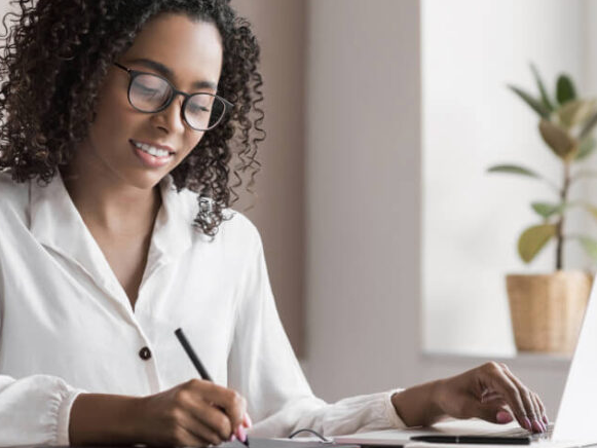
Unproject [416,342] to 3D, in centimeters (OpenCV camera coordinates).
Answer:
(29, 29, 295)

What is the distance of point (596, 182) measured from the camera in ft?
10.5

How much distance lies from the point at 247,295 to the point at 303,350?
1.31 metres

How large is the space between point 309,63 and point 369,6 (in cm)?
23

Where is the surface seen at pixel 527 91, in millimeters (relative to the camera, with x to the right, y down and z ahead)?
(603, -347, 3143)

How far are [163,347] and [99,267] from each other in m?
0.16

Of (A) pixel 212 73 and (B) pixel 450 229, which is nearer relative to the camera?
(A) pixel 212 73

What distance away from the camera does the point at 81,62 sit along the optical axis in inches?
66.5

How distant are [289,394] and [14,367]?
416 millimetres

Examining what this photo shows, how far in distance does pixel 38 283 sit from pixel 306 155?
1625 mm

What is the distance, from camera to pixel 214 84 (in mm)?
1682

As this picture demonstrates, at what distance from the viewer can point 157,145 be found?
1.65 meters

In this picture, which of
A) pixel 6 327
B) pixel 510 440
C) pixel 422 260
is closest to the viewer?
pixel 510 440

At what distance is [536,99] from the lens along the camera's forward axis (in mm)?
2972

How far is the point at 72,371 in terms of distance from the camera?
5.42 ft

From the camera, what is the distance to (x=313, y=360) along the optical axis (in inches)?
125

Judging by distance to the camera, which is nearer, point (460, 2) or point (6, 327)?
point (6, 327)

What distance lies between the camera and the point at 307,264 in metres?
3.19

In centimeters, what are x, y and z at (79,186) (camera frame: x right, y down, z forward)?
(-32, -6, 177)

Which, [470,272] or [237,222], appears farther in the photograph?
[470,272]

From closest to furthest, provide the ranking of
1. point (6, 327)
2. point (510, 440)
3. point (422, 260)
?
point (510, 440) < point (6, 327) < point (422, 260)

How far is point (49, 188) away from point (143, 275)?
0.18 metres

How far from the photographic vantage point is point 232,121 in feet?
6.28
